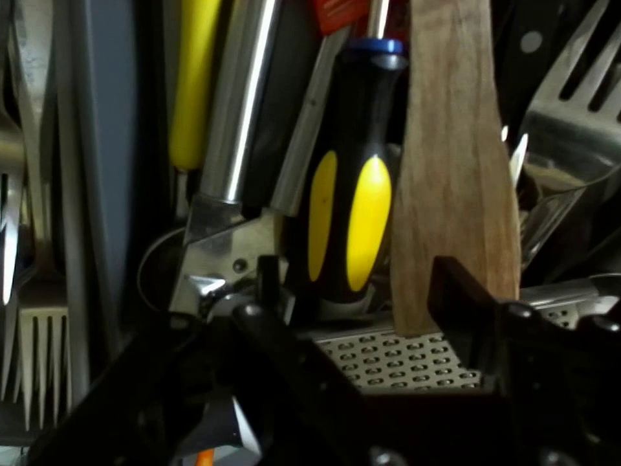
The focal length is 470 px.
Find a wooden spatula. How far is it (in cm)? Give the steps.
Position in the image: (451, 162)
Endpoints: (401, 167), (508, 167)
Span in the image = 508 - 401 = 107 px
True span ~ 3.8 cm
Depth = focal length * true span / span in the image = 470 * 3.8 / 107 = 16.7 cm
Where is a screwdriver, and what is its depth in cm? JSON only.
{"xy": [369, 216], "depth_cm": 16.7}
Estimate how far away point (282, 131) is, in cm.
18.2
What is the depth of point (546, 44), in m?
0.175
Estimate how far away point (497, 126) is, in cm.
16.4
